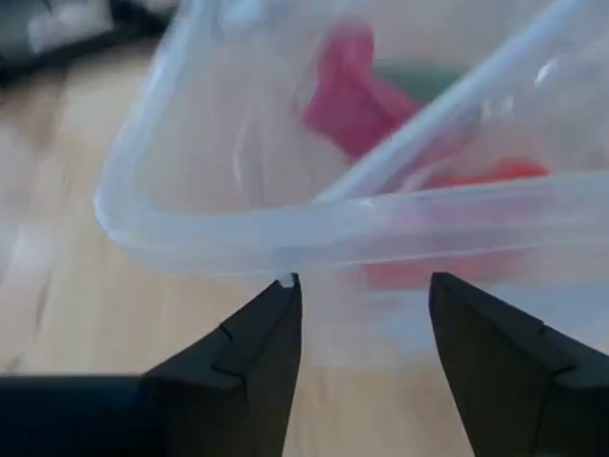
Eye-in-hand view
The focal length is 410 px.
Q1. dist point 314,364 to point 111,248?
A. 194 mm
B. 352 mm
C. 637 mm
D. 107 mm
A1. A

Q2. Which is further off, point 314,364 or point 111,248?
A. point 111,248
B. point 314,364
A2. A

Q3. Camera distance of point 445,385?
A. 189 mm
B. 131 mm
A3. A

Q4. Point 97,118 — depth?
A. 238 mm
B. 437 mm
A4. B

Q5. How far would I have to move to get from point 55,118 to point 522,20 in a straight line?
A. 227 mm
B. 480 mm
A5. B

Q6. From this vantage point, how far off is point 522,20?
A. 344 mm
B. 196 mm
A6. A

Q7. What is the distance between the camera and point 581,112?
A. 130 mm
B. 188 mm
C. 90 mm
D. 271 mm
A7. D

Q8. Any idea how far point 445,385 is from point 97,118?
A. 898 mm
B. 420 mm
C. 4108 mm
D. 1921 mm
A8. B

